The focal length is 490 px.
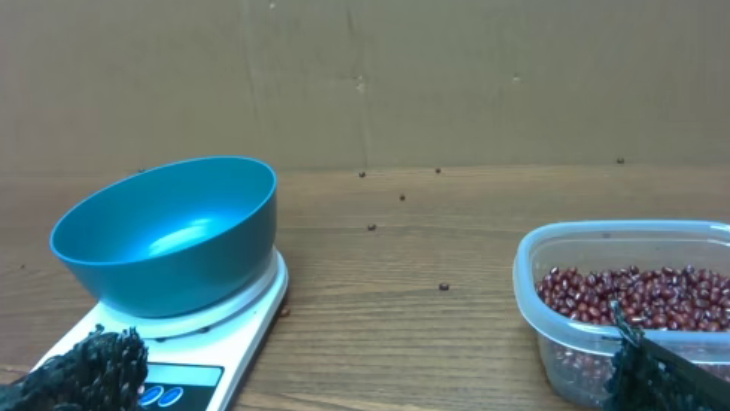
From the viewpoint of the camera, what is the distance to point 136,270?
1.023ft

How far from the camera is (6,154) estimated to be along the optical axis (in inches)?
31.38

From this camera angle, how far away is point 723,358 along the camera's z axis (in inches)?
9.01

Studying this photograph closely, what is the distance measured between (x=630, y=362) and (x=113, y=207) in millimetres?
425

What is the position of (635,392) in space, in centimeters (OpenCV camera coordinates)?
(5.1, 3.5, 9.0)

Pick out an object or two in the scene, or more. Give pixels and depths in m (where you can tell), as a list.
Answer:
- clear plastic tub (677, 307)
- blue bowl (166, 233): 0.448 m
- white scale (179, 378): 0.328 m

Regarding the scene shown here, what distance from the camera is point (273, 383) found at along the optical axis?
0.341m

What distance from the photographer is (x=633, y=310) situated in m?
0.291

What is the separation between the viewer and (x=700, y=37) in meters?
0.489

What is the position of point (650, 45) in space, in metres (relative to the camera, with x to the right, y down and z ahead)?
(0.311, -0.174, 0.505)

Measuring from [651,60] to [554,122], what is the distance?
12.1 cm

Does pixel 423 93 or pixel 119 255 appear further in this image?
pixel 423 93

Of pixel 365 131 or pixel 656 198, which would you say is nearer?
pixel 656 198

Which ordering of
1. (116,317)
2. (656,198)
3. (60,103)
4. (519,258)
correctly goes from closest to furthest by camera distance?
(519,258) → (116,317) → (656,198) → (60,103)

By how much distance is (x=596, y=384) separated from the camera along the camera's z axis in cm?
26.8

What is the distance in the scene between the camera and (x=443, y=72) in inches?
22.56

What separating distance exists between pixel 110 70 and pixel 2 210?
24.2 centimetres

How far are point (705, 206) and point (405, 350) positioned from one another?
34.3 centimetres
